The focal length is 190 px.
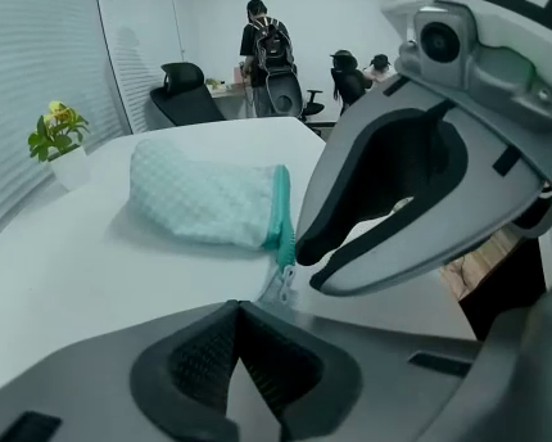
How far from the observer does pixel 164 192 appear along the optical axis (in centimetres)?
16.4

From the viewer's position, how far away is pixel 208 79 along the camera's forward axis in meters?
2.016

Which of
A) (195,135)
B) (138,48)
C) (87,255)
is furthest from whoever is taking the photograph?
(138,48)

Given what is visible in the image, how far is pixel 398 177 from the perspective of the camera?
10.9cm

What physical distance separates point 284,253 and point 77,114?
42.2cm

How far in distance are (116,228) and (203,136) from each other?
0.318m

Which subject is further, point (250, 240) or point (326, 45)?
point (326, 45)

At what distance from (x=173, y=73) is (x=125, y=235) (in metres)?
1.017

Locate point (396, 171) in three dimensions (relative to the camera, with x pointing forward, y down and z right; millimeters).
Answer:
(106, -27, 71)

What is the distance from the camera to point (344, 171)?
0.325 feet

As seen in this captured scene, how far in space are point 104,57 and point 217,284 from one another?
32.88 inches

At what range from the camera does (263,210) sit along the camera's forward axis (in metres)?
0.187

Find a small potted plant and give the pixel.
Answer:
(58, 132)

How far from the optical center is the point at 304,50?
219.5 centimetres

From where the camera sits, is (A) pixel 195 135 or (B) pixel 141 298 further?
(A) pixel 195 135

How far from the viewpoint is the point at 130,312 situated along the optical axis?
113 mm

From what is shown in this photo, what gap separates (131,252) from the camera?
0.505ft

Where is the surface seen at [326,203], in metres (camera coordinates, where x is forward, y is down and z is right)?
(0.101, -0.009, 0.026)
